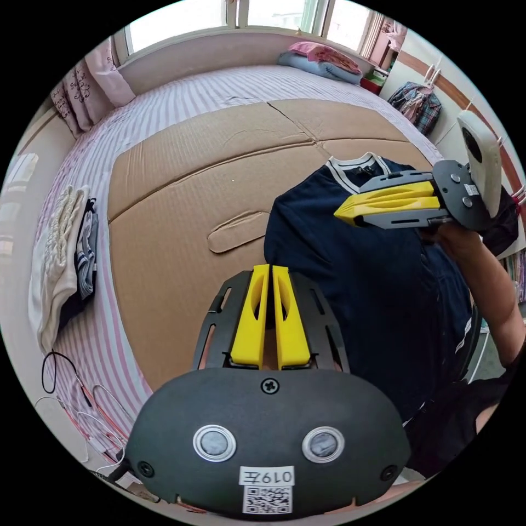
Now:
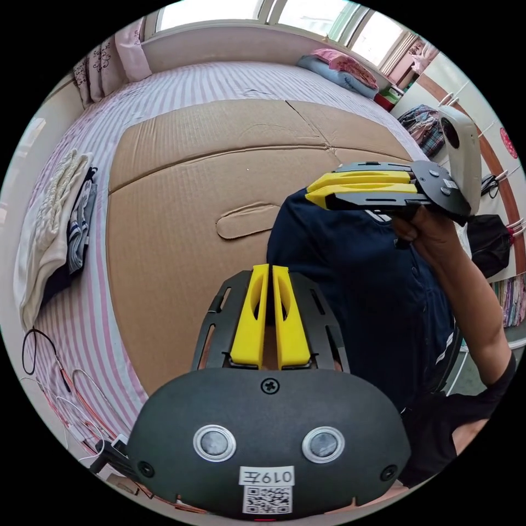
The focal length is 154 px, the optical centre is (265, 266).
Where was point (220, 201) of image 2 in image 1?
[209, 217]
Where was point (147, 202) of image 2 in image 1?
[143, 226]
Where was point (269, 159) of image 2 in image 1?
[254, 165]
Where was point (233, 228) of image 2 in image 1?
[223, 241]
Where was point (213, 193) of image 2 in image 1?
[202, 209]
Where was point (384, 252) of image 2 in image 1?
[388, 244]
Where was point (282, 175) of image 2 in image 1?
[268, 180]
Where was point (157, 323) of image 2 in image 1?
[163, 338]
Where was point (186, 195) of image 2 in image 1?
[177, 215]
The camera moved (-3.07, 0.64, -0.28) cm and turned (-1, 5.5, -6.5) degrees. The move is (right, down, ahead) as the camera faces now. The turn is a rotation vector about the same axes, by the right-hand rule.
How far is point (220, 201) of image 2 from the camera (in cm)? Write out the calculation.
Match in image 1: (209, 217)
Lens distortion: small
Corrected for the turn = (209, 217) rotated by (1, -5.5, 6.5) degrees = (198, 205)
Shift in x = 198 − 220 = -22 px
Pixels from centre = 198 − 265 = -67 px
Depth = (focal length × move right − pixels from centre × move ahead) ÷ shift = (154 × (-3.07) − (-67) × (-0.28)) ÷ (-22) = (-472.78 − 18.76) ÷ (-22) = -491.54 ÷ (-22) = 22.3 cm
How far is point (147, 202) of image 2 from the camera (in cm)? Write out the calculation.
Match in image 1: (143, 226)
Lens distortion: too large to triangulate
Depth ≈ 19.2 cm
